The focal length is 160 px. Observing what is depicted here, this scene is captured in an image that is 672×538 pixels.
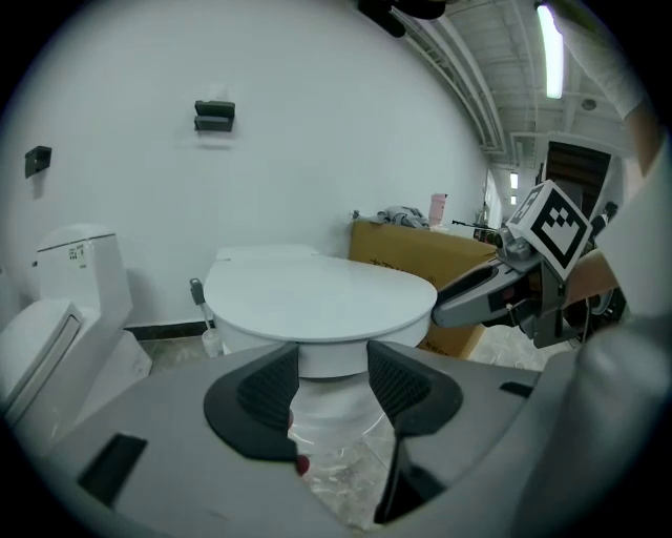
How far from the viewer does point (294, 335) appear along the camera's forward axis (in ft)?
0.304

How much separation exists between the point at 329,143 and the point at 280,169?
318 mm

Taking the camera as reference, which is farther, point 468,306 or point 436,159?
point 436,159

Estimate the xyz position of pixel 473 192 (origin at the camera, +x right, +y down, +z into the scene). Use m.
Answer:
(2.408, -1.269, 2.057)

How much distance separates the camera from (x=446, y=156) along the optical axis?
1347mm

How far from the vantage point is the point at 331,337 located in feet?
0.302

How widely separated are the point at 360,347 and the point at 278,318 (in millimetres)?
59

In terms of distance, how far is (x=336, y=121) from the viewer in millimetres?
715

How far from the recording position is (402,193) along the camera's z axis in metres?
1.145

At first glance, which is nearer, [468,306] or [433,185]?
[468,306]

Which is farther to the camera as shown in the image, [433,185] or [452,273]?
[433,185]

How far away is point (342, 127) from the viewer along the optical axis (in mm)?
745

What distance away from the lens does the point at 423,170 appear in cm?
120.7

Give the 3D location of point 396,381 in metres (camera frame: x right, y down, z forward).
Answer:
(0.030, 0.056, 0.063)

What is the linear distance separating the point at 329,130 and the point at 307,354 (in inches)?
40.18

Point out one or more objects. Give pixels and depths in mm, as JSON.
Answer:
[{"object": "bowl", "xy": [334, 359], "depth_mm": 95}]

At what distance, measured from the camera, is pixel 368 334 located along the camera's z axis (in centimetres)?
9.6

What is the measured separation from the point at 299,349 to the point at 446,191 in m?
2.181
